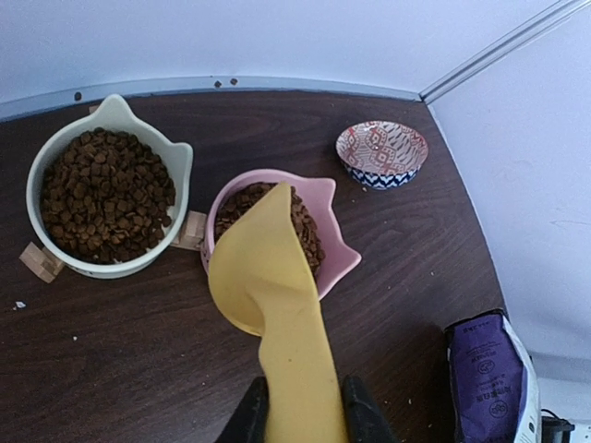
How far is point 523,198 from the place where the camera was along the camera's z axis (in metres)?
0.57

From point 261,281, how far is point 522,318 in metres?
0.77

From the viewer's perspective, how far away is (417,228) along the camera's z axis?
1.523ft

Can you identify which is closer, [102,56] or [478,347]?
[102,56]

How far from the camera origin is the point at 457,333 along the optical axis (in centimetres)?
39.8

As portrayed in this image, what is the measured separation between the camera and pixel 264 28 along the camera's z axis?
11.93 inches

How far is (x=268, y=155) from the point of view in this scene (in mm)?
348

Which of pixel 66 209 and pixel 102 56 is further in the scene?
pixel 102 56

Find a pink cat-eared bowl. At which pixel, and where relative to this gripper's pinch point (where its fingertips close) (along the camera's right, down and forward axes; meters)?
(339, 262), offset (0.032, -0.024, 0.188)

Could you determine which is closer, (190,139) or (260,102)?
(190,139)

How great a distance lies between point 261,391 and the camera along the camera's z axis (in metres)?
0.08

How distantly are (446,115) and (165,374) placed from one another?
74.2 centimetres

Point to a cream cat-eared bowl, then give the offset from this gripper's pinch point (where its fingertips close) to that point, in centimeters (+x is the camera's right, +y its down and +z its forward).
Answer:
[177, 161], offset (-10.0, -10.7, 13.4)

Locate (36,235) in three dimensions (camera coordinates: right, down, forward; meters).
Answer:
(-0.225, 0.004, 0.196)

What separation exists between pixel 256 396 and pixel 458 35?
0.61 metres

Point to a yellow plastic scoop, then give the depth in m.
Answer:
[267,268], 0.123 m

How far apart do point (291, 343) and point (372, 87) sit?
56.1cm

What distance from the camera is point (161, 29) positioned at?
0.791 feet

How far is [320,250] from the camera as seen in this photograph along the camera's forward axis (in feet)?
0.99

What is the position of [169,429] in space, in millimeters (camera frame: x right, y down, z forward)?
(-113, 168, 210)
